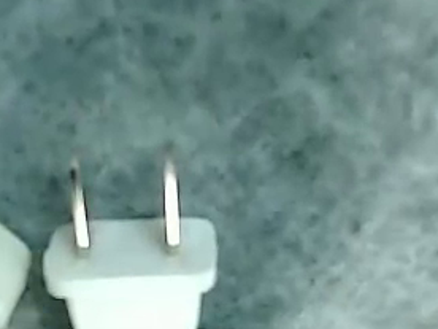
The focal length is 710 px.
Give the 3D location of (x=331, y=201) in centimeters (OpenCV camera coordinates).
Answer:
(1.6, 0.5, 10.3)

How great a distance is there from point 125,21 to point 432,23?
0.038 metres

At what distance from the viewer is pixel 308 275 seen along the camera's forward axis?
108 mm

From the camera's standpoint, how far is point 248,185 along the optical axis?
10.2 cm

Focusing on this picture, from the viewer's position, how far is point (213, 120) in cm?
9.8

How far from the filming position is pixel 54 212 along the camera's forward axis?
0.339 ft

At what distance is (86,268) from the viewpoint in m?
0.098

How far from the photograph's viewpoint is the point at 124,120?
98 millimetres

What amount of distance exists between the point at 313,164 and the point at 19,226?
1.73 inches

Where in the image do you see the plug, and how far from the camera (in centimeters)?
[130, 281], 9.6 centimeters

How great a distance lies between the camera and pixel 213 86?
96 mm

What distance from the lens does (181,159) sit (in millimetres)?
100

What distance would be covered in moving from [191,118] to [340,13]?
0.023 metres

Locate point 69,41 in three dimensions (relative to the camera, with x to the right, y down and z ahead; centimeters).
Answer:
(-1.9, -1.6, 9.3)
